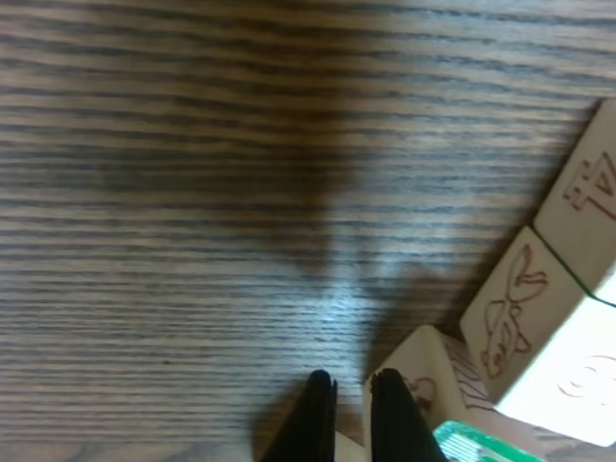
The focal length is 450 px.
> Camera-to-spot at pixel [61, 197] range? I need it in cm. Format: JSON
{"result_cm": 10.3}
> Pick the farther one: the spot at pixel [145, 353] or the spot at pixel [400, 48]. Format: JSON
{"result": "spot at pixel [145, 353]"}
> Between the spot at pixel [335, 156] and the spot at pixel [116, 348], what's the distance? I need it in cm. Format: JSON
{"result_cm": 7.8}
